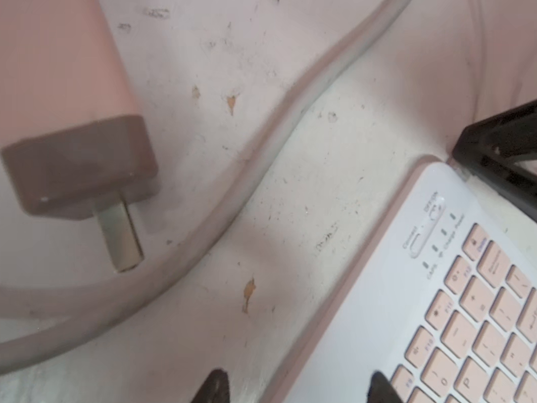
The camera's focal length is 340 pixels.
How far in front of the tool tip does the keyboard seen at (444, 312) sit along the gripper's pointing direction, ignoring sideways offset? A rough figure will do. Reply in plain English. The remaining forward travel before the fingers are even with the keyboard seen at (444, 312) is 5cm.
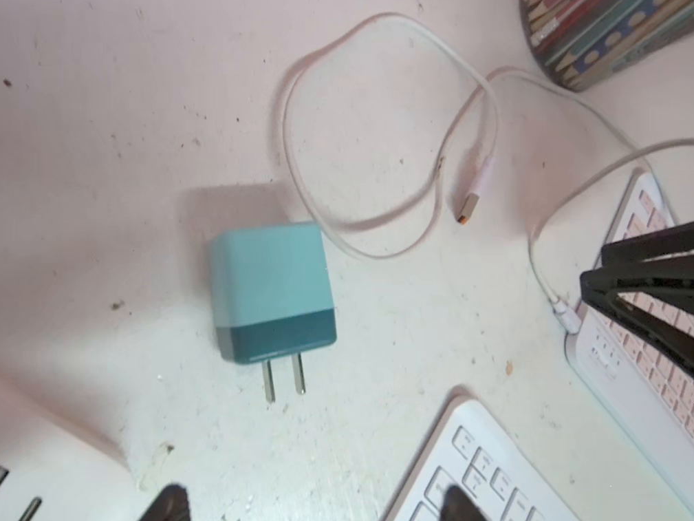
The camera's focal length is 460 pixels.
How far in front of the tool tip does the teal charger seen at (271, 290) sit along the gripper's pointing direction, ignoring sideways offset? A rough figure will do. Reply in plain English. The remaining forward travel before the fingers are even with the teal charger seen at (271, 290) is 8cm.
